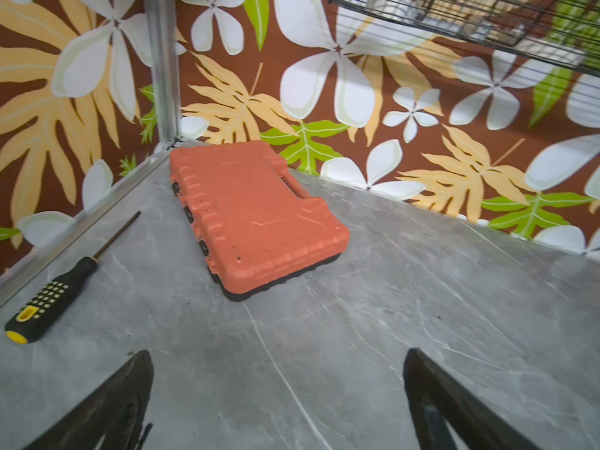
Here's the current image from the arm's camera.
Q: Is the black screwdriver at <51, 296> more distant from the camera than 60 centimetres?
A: No
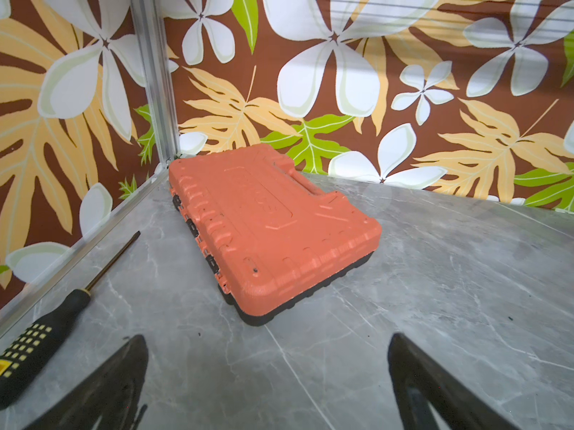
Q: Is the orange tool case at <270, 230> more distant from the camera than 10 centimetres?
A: Yes
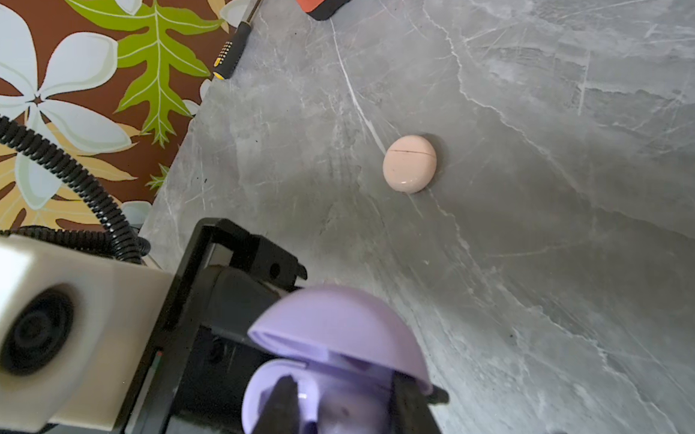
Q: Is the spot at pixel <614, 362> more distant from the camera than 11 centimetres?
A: Yes
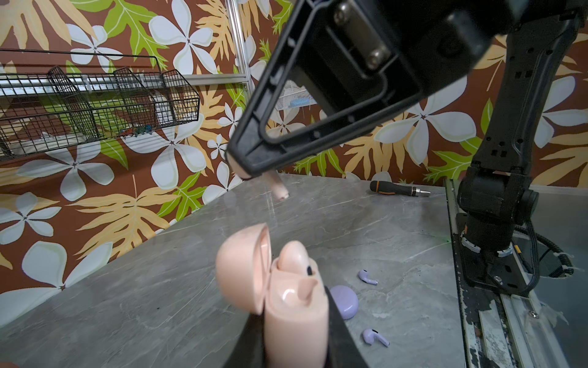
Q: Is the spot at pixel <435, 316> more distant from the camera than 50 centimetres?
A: No
